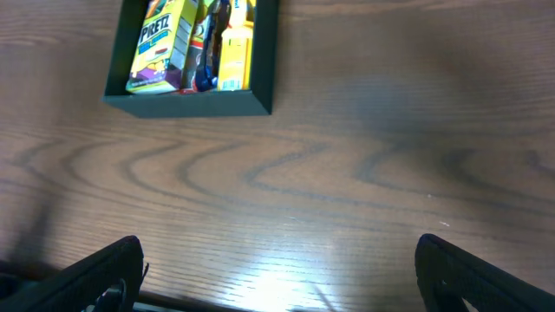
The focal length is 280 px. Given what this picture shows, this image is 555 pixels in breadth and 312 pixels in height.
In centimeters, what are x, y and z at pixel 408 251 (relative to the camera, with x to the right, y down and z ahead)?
(14.4, 10.5, 30.2)

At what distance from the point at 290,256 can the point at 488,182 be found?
0.759 feet

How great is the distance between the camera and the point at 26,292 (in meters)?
0.062

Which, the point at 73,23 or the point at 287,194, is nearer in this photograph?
the point at 287,194

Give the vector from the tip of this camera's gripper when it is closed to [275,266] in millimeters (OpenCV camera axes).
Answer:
(1, 97, 237)

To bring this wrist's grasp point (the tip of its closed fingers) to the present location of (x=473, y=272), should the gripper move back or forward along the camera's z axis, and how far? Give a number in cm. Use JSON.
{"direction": "back", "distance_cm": 2.7}

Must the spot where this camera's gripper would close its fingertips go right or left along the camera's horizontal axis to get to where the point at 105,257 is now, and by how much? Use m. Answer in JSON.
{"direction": "left", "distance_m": 0.048}

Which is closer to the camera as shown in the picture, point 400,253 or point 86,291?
point 86,291

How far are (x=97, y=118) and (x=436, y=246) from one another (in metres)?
0.494

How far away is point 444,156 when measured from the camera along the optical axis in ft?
1.027

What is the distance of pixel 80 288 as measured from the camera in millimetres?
70

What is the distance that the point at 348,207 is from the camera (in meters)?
0.326

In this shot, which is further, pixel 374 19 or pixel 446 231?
pixel 374 19

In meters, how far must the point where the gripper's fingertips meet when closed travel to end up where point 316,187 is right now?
0.250

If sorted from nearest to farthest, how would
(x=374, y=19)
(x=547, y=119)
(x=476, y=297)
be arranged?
(x=476, y=297)
(x=547, y=119)
(x=374, y=19)

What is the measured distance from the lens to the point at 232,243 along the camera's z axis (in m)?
0.350

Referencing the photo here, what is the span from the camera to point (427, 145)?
12.58 inches

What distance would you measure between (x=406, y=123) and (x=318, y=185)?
0.126 metres

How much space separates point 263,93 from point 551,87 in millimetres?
316

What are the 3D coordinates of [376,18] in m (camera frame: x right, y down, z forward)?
(0.133, -0.178, 0.365)

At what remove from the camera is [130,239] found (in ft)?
0.303

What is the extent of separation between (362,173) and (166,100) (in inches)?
9.96

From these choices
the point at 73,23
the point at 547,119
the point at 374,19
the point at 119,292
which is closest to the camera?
the point at 119,292

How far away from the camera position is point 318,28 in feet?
1.255

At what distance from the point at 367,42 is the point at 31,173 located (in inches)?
21.65

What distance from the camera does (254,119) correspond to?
0.377 metres

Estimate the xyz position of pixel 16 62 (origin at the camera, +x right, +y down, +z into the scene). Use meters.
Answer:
(-0.475, -0.169, 0.514)
